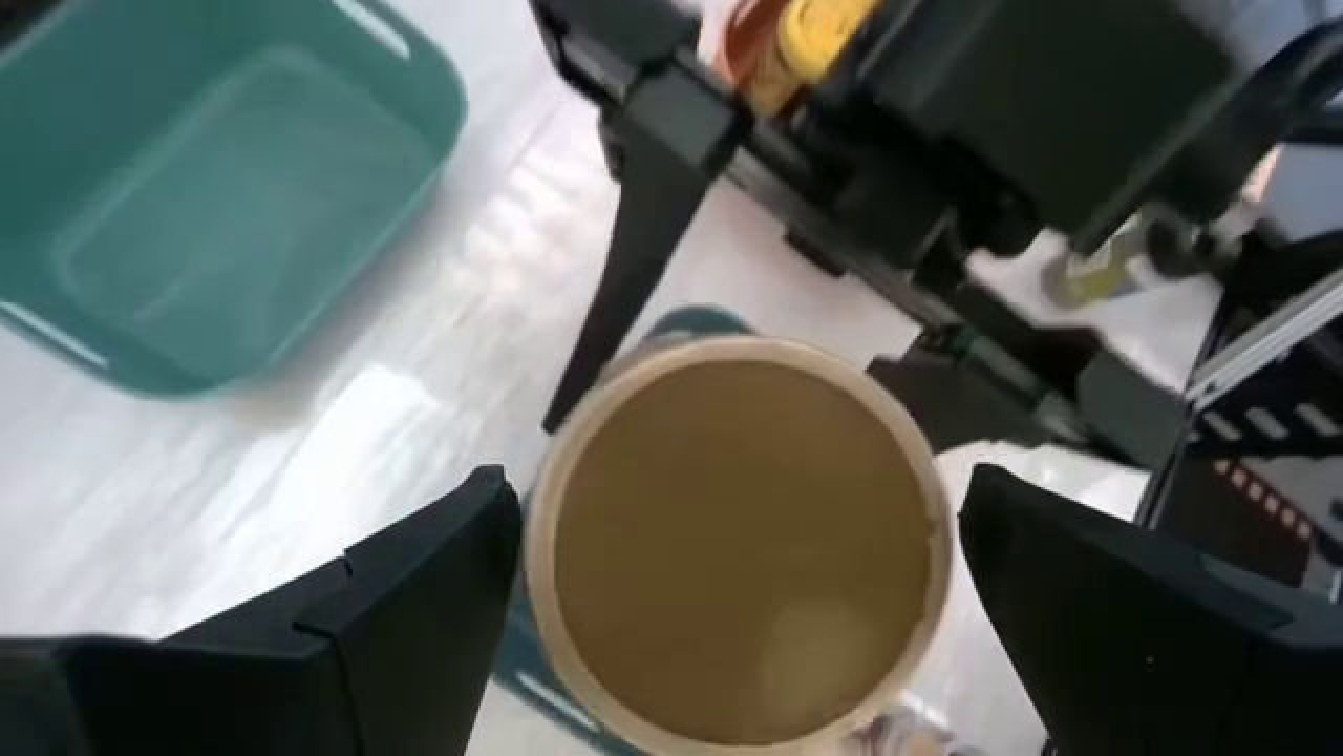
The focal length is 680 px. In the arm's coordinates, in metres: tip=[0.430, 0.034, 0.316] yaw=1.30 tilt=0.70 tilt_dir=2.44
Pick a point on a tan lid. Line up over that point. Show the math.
Tan lid: at (735, 549)
Going straight down, the gripper lands at: (740, 502)
Error right in the picture ≈ -0.003 m
Error up in the picture ≈ -0.007 m
Picture right, in the arm's axes = (cos(yaw), sin(yaw)) = (cos(1.30), sin(1.30)) = (0.267, 0.964)
Picture up, in the arm's axes = (-sin(yaw), cos(yaw)) = (-0.964, 0.267)
Move = error right * picture right + error up * picture up = -0.003 * (0.267, 0.964) + (-0.007) * (-0.964, 0.267) = (0.006, -0.005) m
New position = tip + move = (0.430, 0.034) + (0.006, -0.005) = (0.436, 0.029) m
Distance to move = sqrt(0.006^2 + (-0.005)^2) = 0.008 m
Lined up to begin with (within 0.02 m)? 0.008 < 0.02, so yes
